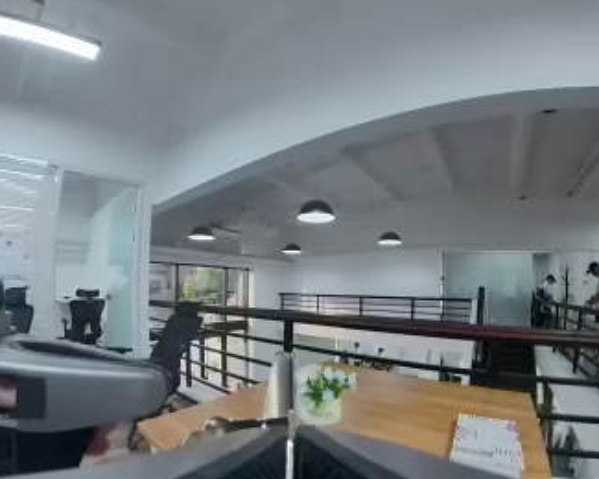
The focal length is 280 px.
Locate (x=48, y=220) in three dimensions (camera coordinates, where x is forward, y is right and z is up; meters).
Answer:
(2.390, -2.662, 0.319)

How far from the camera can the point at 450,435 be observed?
1.925 feet

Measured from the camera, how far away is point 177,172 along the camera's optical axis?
306.5 cm

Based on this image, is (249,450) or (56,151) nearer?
(249,450)

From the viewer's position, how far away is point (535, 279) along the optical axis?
4.623m

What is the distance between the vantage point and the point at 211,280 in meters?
6.798

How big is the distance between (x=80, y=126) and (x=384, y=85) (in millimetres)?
3099

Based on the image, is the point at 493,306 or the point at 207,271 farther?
the point at 207,271

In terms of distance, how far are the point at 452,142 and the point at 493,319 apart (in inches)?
144.78

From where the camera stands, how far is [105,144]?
2.837 meters

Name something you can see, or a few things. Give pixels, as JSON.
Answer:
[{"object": "narrow metal strip", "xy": [282, 400]}]

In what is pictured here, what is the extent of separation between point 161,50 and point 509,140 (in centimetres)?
459.0

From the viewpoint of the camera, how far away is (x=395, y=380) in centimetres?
105.4

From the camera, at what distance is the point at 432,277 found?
5.964 metres

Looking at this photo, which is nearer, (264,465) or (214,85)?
(264,465)

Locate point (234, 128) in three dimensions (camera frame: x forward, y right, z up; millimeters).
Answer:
(2481, -576, 1028)

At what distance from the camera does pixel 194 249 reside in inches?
259.17

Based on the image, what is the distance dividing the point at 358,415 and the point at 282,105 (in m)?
2.126
